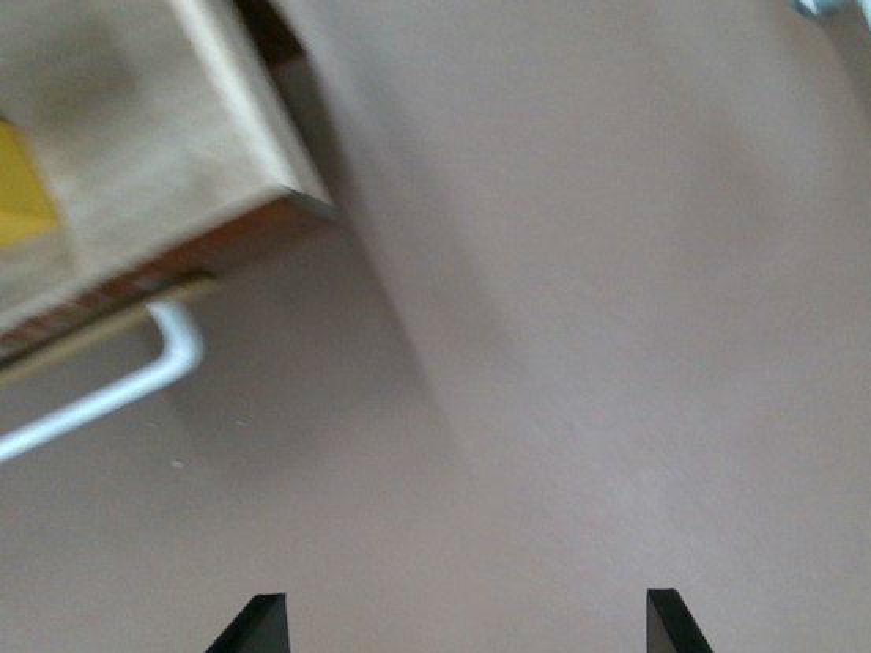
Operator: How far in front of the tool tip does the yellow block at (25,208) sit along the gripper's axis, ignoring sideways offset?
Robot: 13.1cm
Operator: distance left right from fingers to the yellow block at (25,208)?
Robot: left: 21.0cm
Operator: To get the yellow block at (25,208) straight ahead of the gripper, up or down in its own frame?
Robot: up
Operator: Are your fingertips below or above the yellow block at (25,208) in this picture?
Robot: below
